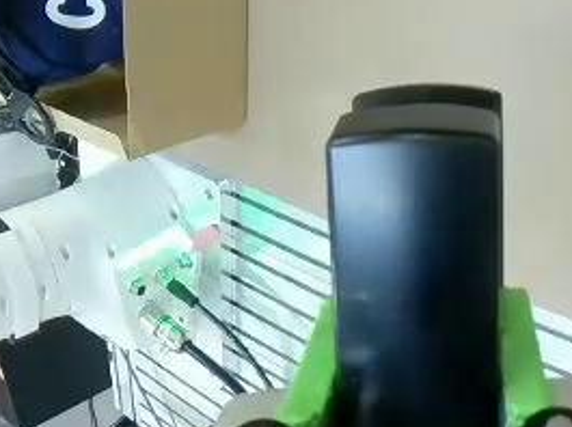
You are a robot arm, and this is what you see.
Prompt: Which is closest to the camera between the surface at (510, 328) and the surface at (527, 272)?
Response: the surface at (510, 328)

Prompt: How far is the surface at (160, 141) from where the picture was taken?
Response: 41.7cm

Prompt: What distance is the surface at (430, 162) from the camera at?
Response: 11.4cm

